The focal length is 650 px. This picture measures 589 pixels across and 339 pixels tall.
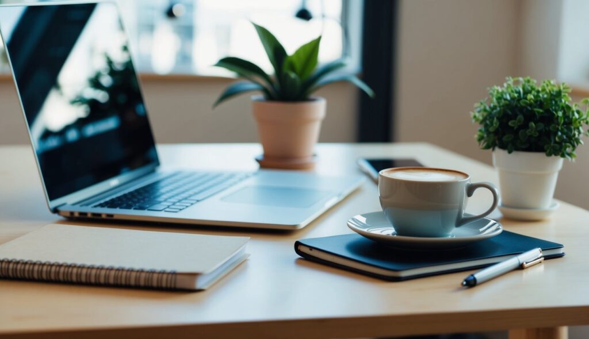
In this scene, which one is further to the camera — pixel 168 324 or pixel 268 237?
pixel 268 237

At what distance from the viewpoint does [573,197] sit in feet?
6.73

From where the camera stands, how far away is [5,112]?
8.55 feet

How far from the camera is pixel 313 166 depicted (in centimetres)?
133

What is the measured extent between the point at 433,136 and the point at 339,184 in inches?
67.2

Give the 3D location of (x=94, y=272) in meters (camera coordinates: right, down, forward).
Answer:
(-0.19, 0.10, 0.62)

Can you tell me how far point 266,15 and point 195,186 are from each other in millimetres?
1925

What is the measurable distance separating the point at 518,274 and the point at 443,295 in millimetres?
113

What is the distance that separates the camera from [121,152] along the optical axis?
1.09 m

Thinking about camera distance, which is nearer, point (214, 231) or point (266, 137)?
point (214, 231)

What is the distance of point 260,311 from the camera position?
57cm

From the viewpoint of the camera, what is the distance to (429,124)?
270cm

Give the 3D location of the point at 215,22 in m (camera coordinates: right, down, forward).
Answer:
(-0.34, -0.63, 2.81)

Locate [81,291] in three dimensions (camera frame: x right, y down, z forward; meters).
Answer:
(-0.20, 0.11, 0.62)

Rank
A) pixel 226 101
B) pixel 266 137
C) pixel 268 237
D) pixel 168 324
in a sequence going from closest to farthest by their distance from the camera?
pixel 168 324 < pixel 268 237 < pixel 266 137 < pixel 226 101

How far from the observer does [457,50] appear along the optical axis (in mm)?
2658

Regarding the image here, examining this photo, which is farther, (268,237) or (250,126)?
(250,126)

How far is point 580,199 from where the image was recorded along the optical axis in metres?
2.02

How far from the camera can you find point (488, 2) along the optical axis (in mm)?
2609

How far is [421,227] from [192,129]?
2.12m

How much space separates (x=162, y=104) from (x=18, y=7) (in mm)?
1798

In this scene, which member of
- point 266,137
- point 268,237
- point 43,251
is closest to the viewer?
point 43,251

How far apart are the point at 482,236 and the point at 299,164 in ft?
2.11
